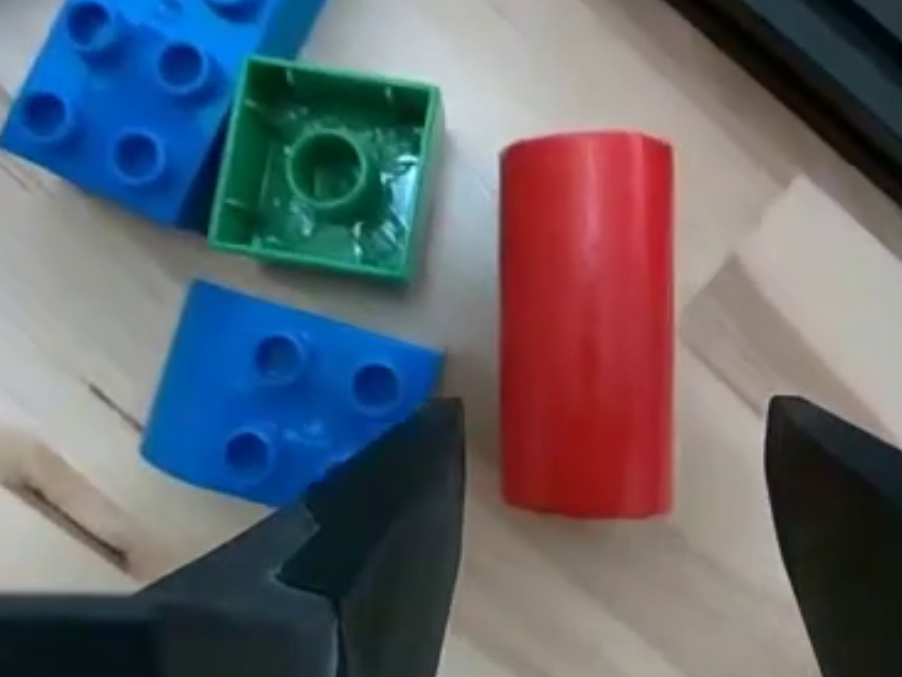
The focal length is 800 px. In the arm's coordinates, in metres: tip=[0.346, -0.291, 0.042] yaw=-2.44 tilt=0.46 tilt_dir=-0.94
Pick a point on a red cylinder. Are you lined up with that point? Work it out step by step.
Red cylinder: pixel (586, 319)
Where the gripper would land: (601, 427)
Offset right in the image ≈ -0.002 m
Offset up in the image ≈ 0.016 m
Image right, in the arm's axes = (cos(yaw), sin(yaw)) = (cos(-2.44), sin(-2.44)) = (-0.764, -0.645)
Image up, in the arm's axes = (-sin(yaw), cos(yaw)) = (0.645, -0.764)
Move = offset right × image right + offset up × image up = -0.002 × (-0.764, -0.645) + 0.016 × (0.645, -0.764) = (0.012, -0.011) m
New position = tip + move = (0.346, -0.291) + (0.012, -0.011) = (0.358, -0.302) m
Distance to move = √(0.012² + (-0.011)²) = 0.016 m
Lined up (within 0.02 m)? 0.016 < 0.02, so yes
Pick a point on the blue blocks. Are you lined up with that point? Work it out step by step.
Blue blocks: pixel (174, 3)
Where the gripper would land: (601, 427)
Offset right in the image ≈ -0.070 m
Offset up in the image ≈ 0.068 m
Image right, in the arm's axes = (cos(yaw), sin(yaw)) = (cos(-2.44), sin(-2.44)) = (-0.764, -0.645)
Image up, in the arm's axes = (-sin(yaw), cos(yaw)) = (0.645, -0.764)
Move = offset right × image right + offset up × image up = -0.070 × (-0.764, -0.645) + 0.068 × (0.645, -0.764) = (0.097, -0.007) m
New position = tip + move = (0.346, -0.291) + (0.097, -0.007) = (0.443, -0.298) m
Distance to move = √(0.097² + (-0.007)²) = 0.097 m
Lined up (within 0.02 m)? 0.097 ≥ 0.02, so no
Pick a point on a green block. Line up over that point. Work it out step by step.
Green block: pixel (322, 166)
Where the gripper would land: (601, 427)
Offset right in the image ≈ -0.046 m
Offset up in the image ≈ 0.042 m
Image right, in the arm's axes = (cos(yaw), sin(yaw)) = (cos(-2.44), sin(-2.44)) = (-0.764, -0.645)
Image up, in the arm's axes = (-sin(yaw), cos(yaw)) = (0.645, -0.764)
Move = offset right × image right + offset up × image up = -0.046 × (-0.764, -0.645) + 0.042 × (0.645, -0.764) = (0.062, -0.002) m
New position = tip + move = (0.346, -0.291) + (0.062, -0.002) = (0.408, -0.293) m
Distance to move = √(0.062² + (-0.002)²) = 0.062 m
Lined up to begin with (within 0.02 m)? 0.062 ≥ 0.02, so no
